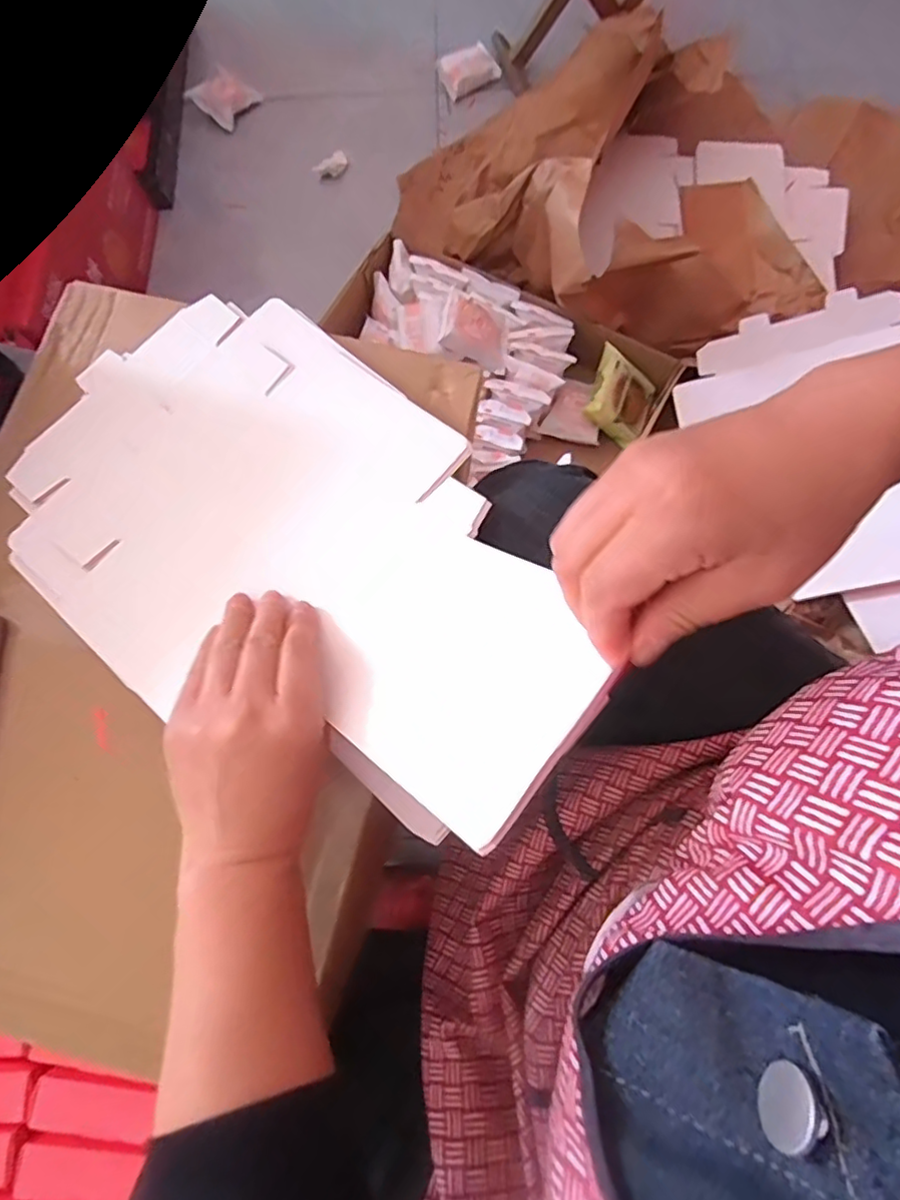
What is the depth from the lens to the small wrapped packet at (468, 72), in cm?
102.4
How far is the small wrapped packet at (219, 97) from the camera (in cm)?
102.4
